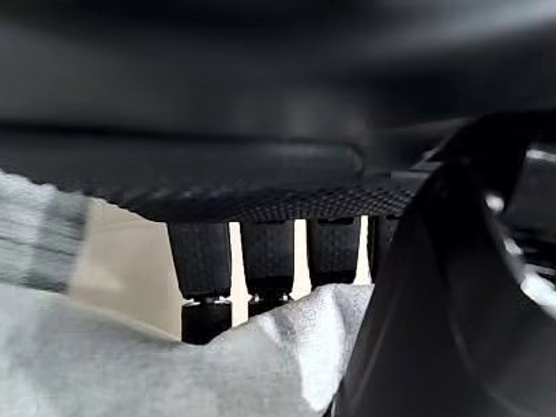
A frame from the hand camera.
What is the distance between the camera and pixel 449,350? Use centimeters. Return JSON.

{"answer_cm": 6.0}

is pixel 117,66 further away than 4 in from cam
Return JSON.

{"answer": false}

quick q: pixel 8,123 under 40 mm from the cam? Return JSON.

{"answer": false}

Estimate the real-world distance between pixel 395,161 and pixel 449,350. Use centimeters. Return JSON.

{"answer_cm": 3.2}

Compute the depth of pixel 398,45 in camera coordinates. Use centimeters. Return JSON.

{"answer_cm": 5.3}

